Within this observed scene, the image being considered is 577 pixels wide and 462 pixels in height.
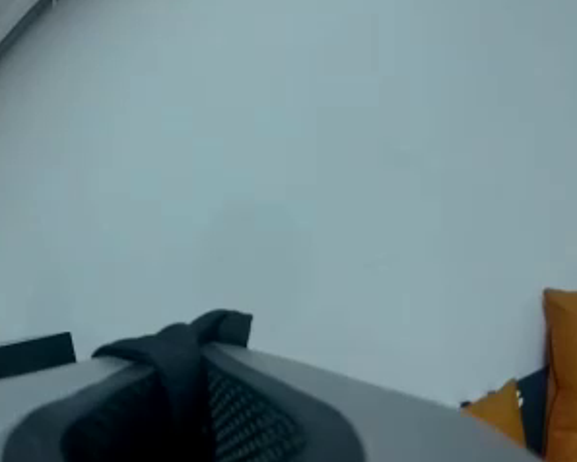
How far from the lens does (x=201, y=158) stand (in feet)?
2.615

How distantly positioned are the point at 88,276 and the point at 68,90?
2.678ft

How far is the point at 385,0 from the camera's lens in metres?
0.717

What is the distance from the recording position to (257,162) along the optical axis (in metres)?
0.770

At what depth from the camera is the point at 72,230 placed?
87.0cm

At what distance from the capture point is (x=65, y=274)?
2.845 ft

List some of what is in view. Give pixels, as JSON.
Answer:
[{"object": "black mesh-backed strap", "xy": [175, 365]}]

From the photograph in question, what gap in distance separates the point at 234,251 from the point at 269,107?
0.405m

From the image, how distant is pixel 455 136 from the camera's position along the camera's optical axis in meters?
0.686

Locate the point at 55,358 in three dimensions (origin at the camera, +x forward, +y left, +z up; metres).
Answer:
(0.768, 0.762, -0.478)

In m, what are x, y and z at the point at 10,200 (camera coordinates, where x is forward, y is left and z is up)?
(0.949, 1.265, 0.111)

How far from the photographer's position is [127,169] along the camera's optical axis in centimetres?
83.9

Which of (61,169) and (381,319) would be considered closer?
(381,319)

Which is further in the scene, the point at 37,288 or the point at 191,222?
the point at 37,288

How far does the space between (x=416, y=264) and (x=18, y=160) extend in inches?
63.11

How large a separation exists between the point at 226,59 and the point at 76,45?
820 mm

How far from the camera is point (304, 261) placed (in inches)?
29.19

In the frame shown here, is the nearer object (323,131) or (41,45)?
(323,131)
